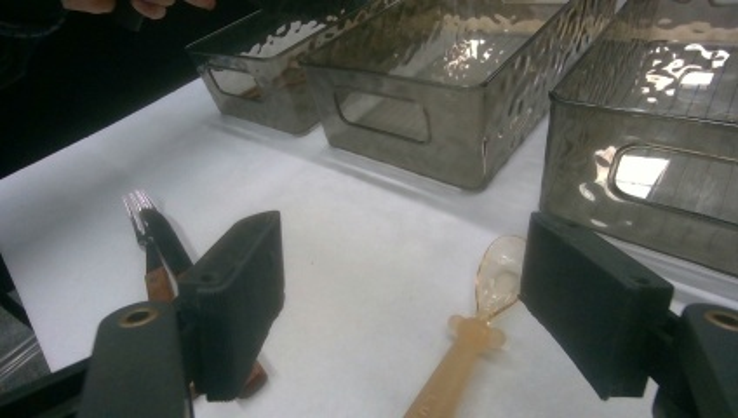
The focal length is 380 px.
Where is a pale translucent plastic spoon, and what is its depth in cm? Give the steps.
Position in the image: (481, 338)
Endpoints: (449, 321), (499, 344)
Apparent size = sqrt((499 - 449)^2 + (344 - 321)^2) = 55 px
Actual size: about 2.7 cm
Depth = focal length * actual size / apparent size = 380 * 2.7 / 55 = 18.7 cm
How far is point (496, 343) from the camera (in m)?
0.169
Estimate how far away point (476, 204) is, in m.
0.247
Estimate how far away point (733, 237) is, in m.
0.161
